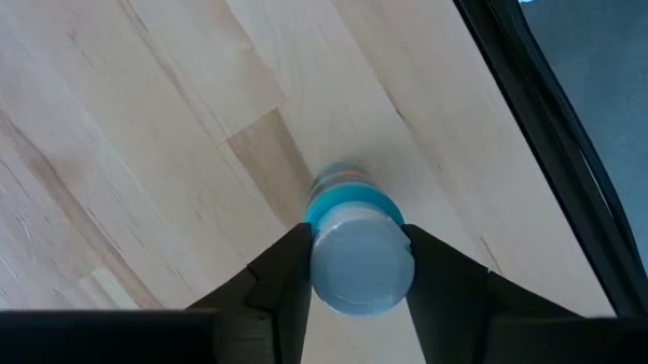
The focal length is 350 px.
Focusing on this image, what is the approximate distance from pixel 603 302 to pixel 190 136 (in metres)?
0.257

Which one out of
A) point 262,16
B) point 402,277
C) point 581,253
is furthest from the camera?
point 581,253

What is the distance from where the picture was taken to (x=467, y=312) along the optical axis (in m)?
0.064

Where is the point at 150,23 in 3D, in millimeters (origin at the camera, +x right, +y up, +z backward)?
(-86, 78, -172)

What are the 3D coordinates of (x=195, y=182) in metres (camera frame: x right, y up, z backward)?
(-0.068, 0.000, -0.186)

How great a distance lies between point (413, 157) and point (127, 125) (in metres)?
0.150

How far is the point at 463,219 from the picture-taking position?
19.5 centimetres

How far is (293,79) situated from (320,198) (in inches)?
3.35

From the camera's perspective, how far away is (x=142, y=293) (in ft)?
0.637

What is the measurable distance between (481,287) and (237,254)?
150mm

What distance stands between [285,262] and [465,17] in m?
0.163

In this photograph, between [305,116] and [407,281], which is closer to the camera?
[407,281]

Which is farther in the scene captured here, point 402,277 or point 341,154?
point 341,154

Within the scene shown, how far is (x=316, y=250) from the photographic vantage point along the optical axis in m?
0.089

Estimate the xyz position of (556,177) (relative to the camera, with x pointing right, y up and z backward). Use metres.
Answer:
(0.129, 0.003, -0.191)

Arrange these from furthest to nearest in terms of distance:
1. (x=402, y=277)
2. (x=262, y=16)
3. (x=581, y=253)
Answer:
(x=581, y=253), (x=262, y=16), (x=402, y=277)

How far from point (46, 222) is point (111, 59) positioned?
0.094 m

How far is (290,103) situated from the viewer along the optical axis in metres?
0.181

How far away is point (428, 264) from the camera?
80 millimetres

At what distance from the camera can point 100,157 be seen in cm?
18.2

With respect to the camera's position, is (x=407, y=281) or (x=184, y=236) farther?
(x=184, y=236)

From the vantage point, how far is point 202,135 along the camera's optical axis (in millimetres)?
182

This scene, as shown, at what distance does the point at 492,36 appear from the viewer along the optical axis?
0.582ft
